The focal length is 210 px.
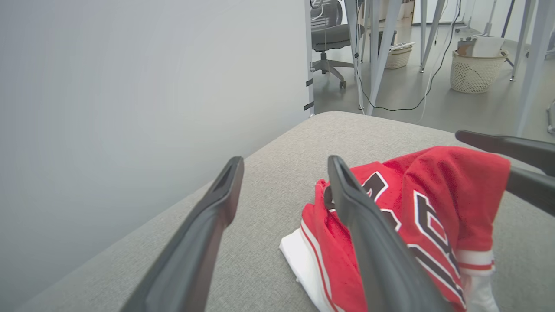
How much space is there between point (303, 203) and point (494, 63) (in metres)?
2.305

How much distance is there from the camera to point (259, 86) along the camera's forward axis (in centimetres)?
66.7

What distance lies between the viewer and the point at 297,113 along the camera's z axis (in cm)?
84.1

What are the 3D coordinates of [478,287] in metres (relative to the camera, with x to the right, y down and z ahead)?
(0.158, 0.109, 0.155)

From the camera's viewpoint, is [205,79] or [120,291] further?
[205,79]

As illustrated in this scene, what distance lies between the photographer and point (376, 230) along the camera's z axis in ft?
0.220

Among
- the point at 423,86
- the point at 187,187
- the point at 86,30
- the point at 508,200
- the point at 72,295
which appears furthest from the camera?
the point at 423,86

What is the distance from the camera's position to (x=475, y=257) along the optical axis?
154mm

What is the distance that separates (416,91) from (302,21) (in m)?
1.752

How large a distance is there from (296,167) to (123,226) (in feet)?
1.522

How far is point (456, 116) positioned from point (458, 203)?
73.29 inches

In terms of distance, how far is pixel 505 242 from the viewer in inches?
9.37

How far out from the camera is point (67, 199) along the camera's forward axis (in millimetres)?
423

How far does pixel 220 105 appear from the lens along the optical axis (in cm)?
59.8

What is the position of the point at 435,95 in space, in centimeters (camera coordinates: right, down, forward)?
(142.2, -48.5, 186.2)

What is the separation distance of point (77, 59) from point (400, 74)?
276.9cm

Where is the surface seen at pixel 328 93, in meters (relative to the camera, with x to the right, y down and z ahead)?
(0.496, -0.531, 2.012)

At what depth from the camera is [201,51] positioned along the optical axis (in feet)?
1.676

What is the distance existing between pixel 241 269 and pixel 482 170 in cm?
24.8

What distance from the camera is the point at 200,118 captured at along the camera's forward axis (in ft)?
1.862

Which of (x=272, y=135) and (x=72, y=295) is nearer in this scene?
(x=72, y=295)

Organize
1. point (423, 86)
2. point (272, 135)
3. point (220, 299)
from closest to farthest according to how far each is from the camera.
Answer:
1. point (220, 299)
2. point (272, 135)
3. point (423, 86)

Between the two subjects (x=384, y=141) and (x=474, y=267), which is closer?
(x=474, y=267)
